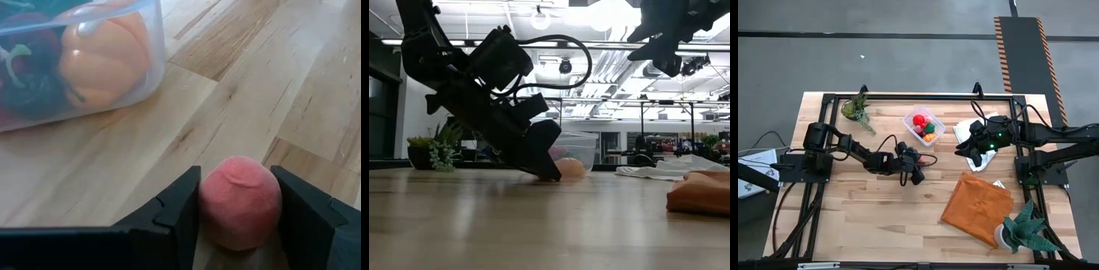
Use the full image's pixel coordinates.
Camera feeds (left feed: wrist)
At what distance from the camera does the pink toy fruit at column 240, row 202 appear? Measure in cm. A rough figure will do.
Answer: around 8 cm
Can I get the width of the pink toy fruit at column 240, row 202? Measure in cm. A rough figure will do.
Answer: around 3 cm
